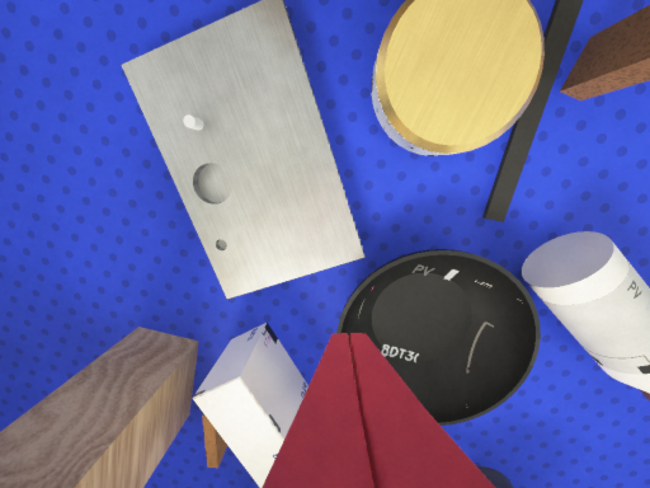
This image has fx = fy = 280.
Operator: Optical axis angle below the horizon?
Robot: 75 degrees
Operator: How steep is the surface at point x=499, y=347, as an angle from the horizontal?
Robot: 52 degrees
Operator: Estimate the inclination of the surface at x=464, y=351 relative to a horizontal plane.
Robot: 39 degrees
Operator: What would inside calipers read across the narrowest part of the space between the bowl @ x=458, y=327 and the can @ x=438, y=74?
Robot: 5.5 cm
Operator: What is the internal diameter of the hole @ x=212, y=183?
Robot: 2.6 cm
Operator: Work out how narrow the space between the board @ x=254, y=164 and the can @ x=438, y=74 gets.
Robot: 3.3 cm
